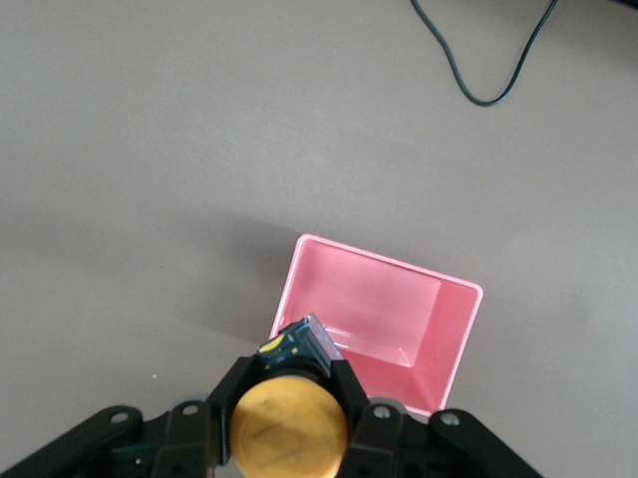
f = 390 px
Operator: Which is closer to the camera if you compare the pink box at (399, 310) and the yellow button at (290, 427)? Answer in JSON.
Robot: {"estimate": "yellow button"}
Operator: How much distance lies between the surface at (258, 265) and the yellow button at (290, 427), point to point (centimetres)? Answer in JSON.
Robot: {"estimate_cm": 24.2}
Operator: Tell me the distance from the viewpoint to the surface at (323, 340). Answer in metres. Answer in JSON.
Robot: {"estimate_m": 0.171}
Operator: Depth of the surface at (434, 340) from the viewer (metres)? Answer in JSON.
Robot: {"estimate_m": 0.337}
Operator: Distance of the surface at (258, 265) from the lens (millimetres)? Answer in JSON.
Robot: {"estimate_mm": 355}
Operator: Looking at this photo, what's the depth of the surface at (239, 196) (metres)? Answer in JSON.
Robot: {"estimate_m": 0.350}
